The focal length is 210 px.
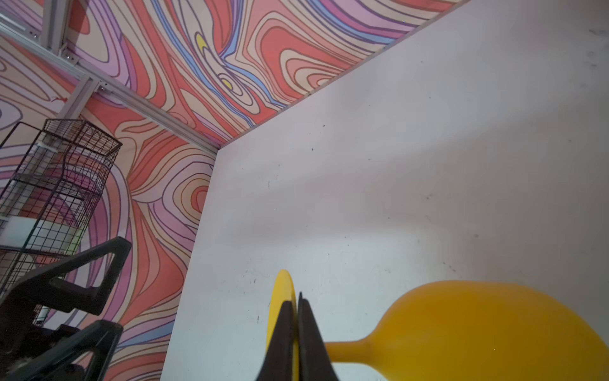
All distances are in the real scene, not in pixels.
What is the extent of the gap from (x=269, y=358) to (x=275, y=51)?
0.553 metres

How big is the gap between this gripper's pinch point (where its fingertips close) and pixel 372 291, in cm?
22.9

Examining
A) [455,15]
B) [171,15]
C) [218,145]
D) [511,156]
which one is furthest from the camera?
[218,145]

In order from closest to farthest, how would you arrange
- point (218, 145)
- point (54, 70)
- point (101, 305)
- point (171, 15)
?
point (101, 305)
point (171, 15)
point (54, 70)
point (218, 145)

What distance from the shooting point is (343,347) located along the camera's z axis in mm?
105

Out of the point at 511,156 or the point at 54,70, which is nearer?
the point at 511,156

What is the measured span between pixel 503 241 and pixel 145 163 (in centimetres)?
80.3

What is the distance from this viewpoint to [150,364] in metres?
0.567

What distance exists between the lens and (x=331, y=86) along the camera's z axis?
492 millimetres

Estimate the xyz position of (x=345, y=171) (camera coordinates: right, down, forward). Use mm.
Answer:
(95, -32, 381)

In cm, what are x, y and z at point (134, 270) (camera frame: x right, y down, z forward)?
(-43.0, 20.5, 58.5)

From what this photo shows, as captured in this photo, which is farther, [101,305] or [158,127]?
[158,127]

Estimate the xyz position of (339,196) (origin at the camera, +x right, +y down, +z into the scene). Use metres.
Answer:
(0.082, 0.010, 0.369)

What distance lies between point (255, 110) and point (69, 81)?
47.5 cm

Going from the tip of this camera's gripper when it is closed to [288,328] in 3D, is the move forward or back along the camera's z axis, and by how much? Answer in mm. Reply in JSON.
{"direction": "back", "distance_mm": 20}

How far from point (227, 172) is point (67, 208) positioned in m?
0.379

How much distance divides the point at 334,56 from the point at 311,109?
118mm

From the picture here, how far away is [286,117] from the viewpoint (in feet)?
1.868

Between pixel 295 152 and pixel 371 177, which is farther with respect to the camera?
pixel 295 152

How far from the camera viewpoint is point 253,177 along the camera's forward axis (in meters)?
0.570

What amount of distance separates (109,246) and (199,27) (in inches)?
18.50

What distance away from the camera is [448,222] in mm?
255

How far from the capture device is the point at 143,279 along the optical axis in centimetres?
59.7

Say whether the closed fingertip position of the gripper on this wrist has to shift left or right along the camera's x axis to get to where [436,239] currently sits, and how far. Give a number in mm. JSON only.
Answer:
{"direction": "right", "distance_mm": 176}

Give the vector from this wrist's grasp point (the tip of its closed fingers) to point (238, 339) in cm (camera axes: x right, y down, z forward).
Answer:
(-10.0, 21.2, 30.9)

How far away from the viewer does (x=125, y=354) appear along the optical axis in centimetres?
53.7

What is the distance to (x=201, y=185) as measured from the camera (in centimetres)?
77.6
